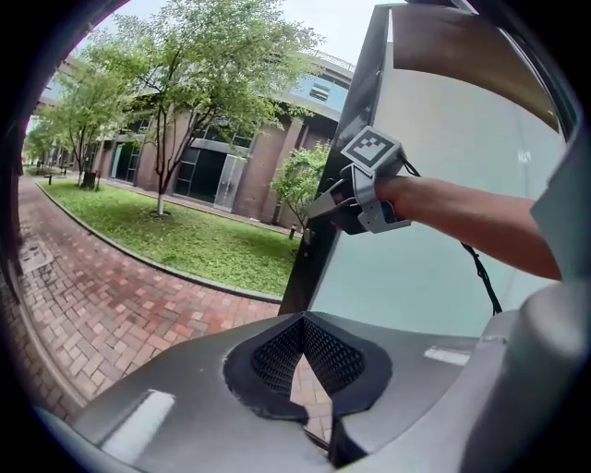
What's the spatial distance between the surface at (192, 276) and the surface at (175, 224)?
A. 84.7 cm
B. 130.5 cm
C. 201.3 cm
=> C
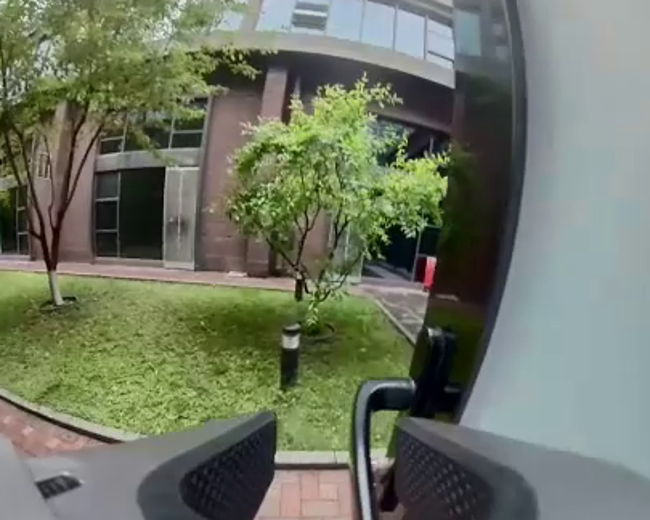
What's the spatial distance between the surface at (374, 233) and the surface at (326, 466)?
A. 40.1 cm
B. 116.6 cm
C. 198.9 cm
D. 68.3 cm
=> C
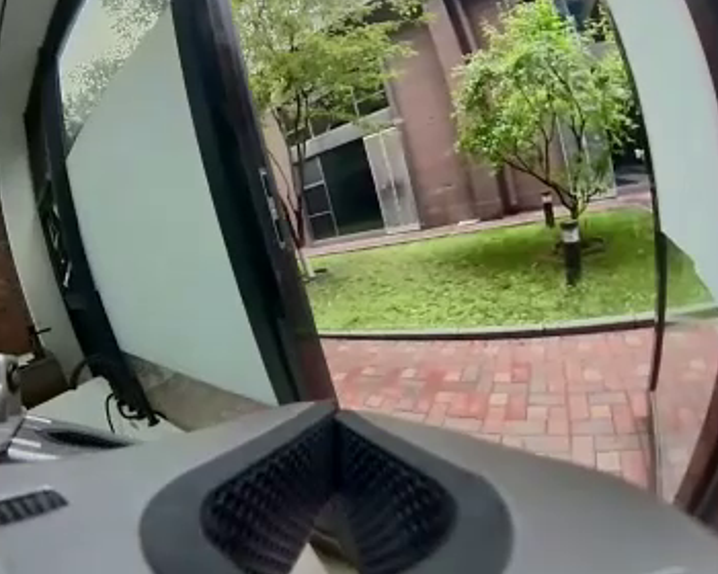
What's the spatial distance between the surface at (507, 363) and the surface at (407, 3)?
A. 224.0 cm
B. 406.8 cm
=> B
